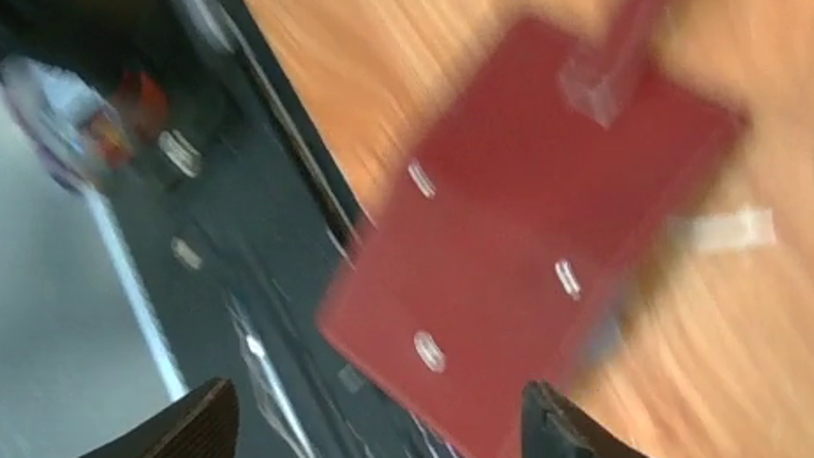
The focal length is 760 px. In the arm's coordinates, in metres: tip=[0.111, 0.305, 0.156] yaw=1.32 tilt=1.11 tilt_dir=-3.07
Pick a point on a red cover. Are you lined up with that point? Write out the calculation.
Red cover: at (573, 147)
Going straight down, the gripper lands at: (608, 404)
Offset right in the image ≈ -0.004 m
Offset up in the image ≈ 0.090 m
Image right, in the arm's axes = (cos(yaw), sin(yaw)) = (cos(1.32), sin(1.32)) = (0.248, 0.969)
Image up, in the arm's axes = (-sin(yaw), cos(yaw)) = (-0.969, 0.248)
Move = offset right × image right + offset up × image up = -0.004 × (0.248, 0.969) + 0.090 × (-0.969, 0.248) = (-0.088, 0.018) m
New position = tip + move = (0.111, 0.305) + (-0.088, 0.018) = (0.023, 0.323) m
Distance to move = √((-0.088)² + 0.018²) = 0.090 m
Lined up (within 0.02 m)? 0.090 ≥ 0.02, so no
